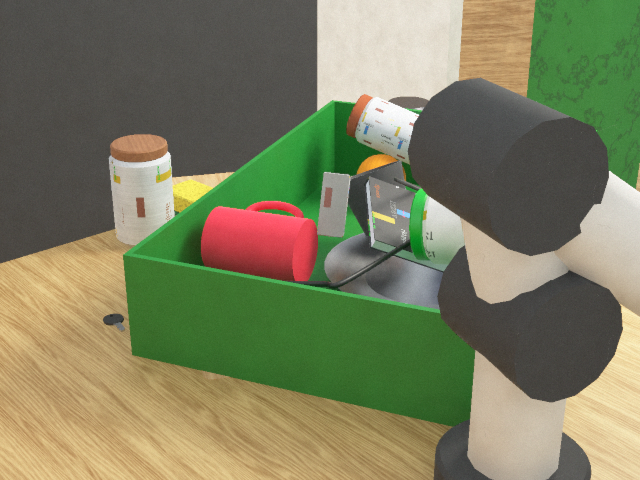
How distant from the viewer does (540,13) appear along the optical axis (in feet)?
8.90

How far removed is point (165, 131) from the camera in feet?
5.65

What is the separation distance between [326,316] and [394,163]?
0.35 meters

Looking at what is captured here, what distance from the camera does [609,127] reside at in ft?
8.89

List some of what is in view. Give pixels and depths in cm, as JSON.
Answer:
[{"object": "key", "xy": [114, 321], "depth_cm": 112.3}, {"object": "box", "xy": [333, 204], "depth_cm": 112.4}]

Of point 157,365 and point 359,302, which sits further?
point 157,365

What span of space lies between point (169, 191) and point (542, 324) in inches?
27.42

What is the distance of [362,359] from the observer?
0.95 m

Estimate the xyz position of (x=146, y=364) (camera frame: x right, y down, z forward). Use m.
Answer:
(-0.184, 0.132, 1.044)

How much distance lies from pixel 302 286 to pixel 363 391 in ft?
0.40

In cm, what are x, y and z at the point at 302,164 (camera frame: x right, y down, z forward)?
(-2.5, -11.0, 142.5)

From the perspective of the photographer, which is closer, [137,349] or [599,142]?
[599,142]

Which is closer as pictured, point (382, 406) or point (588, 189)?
point (588, 189)

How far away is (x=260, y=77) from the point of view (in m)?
1.82

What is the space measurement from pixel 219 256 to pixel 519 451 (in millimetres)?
445

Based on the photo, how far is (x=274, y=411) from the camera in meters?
0.96

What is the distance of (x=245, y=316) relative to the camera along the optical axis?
0.98 meters

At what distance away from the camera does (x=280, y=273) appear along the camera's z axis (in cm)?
109.1
